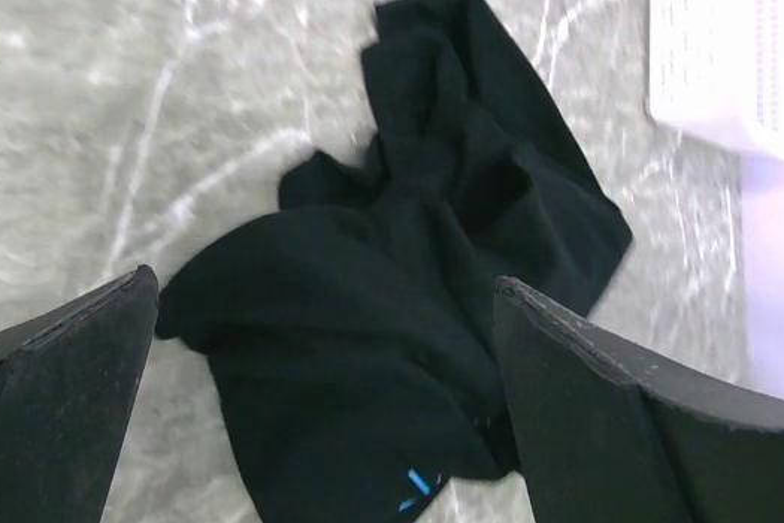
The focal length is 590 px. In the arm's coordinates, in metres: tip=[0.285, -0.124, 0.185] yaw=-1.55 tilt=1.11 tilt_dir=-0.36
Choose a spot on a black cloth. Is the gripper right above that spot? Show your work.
Black cloth: pixel (336, 314)
Where the gripper would land: (125, 279)
Offset right in the picture ≈ 0.084 m
Offset up in the picture ≈ -0.016 m
Picture right, in the arm's axes = (cos(yaw), sin(yaw)) = (cos(-1.55), sin(-1.55)) = (0.021, -1.000)
Picture up, in the arm's axes = (-sin(yaw), cos(yaw)) = (1.000, 0.021)
Move = offset right × picture right + offset up × picture up = 0.084 × (0.021, -1.000) + (-0.016) × (1.000, 0.021) = (-0.014, -0.084) m
New position = tip + move = (0.285, -0.124) + (-0.014, -0.084) = (0.271, -0.208) m
Length of the move = √((-0.014)² + (-0.084)²) = 0.085 m
Lined up (within 0.02 m)? 0.085 ≥ 0.02, so no
